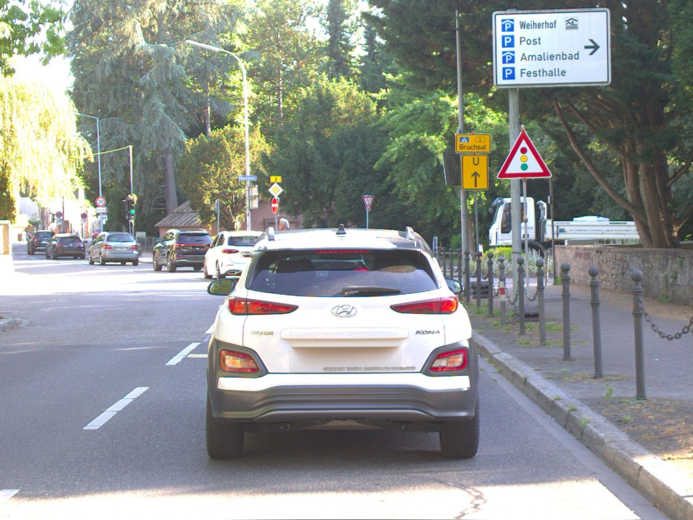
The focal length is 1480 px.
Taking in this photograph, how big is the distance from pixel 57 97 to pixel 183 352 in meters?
24.3

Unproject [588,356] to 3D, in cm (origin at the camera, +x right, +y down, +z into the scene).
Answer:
(273, 108, 1672)

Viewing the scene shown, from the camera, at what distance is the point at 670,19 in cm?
2925

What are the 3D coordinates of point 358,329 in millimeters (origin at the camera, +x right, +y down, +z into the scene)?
(74, 431, 9272)

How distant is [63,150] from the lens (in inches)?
1697

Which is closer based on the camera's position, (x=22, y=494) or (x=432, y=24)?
(x=22, y=494)

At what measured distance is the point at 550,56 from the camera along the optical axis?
77.4ft

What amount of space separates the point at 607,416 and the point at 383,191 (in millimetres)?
57550

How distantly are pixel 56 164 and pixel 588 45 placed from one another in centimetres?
2268

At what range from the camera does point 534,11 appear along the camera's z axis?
28.9 metres

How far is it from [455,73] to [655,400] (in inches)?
896

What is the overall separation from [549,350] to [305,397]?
881 cm

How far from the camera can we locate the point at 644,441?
33.5 ft

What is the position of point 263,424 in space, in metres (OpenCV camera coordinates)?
(-0.52, 1.02, 9.27)

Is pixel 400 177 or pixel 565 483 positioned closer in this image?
pixel 565 483

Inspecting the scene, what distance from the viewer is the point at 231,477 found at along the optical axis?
950 cm

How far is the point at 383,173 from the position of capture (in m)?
69.5

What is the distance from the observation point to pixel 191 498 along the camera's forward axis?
8.65m

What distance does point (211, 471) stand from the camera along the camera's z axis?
9.52 meters

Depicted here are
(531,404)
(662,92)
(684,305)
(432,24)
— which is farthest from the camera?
(432,24)

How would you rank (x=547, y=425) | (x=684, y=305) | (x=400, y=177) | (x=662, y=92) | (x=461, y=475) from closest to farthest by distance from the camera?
1. (x=461, y=475)
2. (x=547, y=425)
3. (x=684, y=305)
4. (x=662, y=92)
5. (x=400, y=177)

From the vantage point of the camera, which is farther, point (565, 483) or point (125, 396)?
point (125, 396)

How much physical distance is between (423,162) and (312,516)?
59706 millimetres
